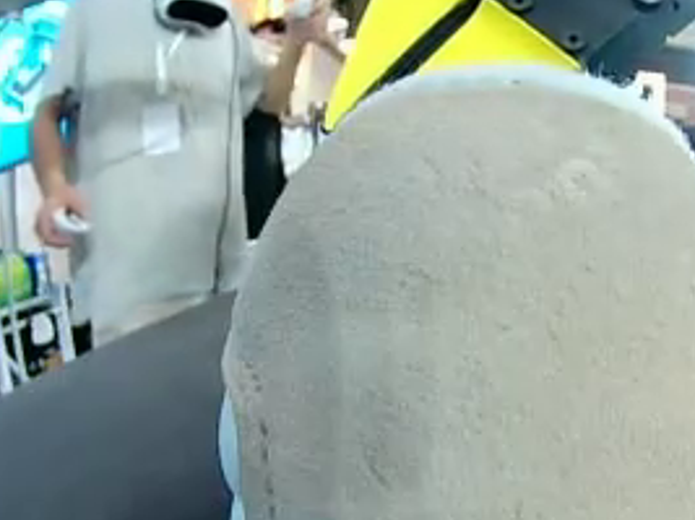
* **depth at the sneaker seen at x=488, y=378:** 0.053 meters
* **shallower of the spot at x=162, y=74 and the spot at x=334, y=341:** the spot at x=334, y=341
* **depth at the spot at x=63, y=341:** 2.030 meters
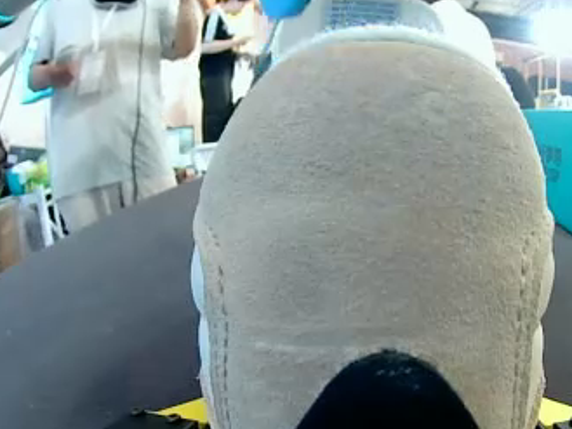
* **depth at the spot at x=193, y=360:** 0.174 meters
* **shallower of the spot at x=534, y=259 and the spot at x=73, y=355:** the spot at x=534, y=259
* **depth at the shoe seen at x=379, y=270:** 0.055 meters
